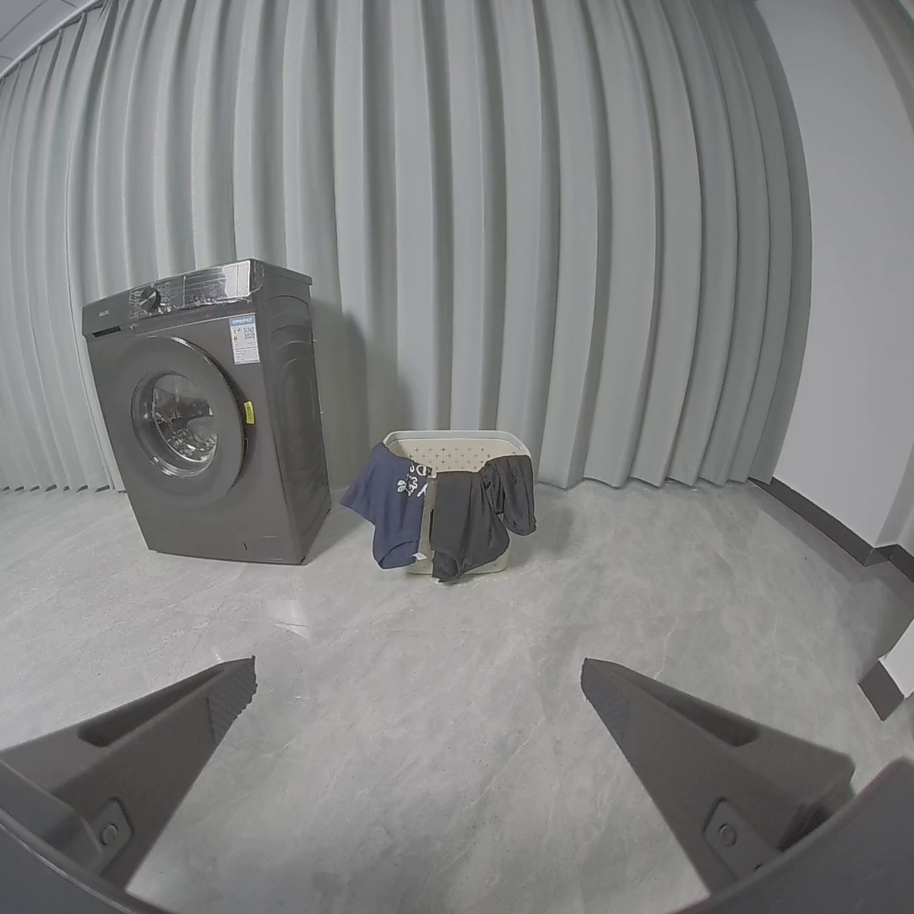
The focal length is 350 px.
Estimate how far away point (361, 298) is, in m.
1.15
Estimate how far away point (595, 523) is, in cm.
121.3
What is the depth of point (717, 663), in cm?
61.7
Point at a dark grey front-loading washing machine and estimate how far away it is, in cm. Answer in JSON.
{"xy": [203, 359], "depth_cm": 72.5}
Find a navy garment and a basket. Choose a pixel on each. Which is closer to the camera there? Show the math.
Navy garment: at (388, 492), depth ≈ 83.1 cm
Basket: at (442, 449), depth ≈ 107.5 cm
Comparison: 83.1 < 107.5
Closer to the camera: navy garment
